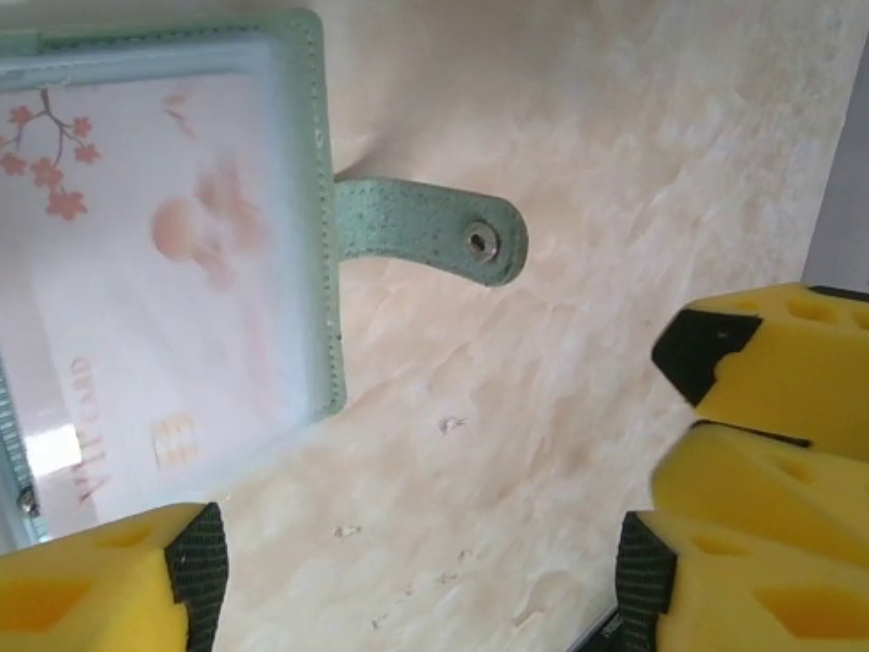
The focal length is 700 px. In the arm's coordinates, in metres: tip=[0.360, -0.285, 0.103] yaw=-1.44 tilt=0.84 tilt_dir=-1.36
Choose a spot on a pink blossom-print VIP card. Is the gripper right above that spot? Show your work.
Pink blossom-print VIP card: pixel (131, 284)
Where the gripper would land: (139, 354)
Offset right in the image ≈ 0.001 m
Offset up in the image ≈ 0.015 m
Image right, in the arm's axes = (cos(yaw), sin(yaw)) = (cos(-1.44), sin(-1.44)) = (0.130, -0.991)
Image up, in the arm's axes = (-sin(yaw), cos(yaw)) = (0.991, 0.130)
Move = offset right × image right + offset up × image up = 0.001 × (0.130, -0.991) + 0.015 × (0.991, 0.130) = (0.015, 0.001) m
New position = tip + move = (0.360, -0.285) + (0.015, 0.001) = (0.375, -0.284) m
Distance to move = √(0.015² + 0.001²) = 0.015 m
Lined up (within 0.02 m)? 0.015 < 0.02, so yes
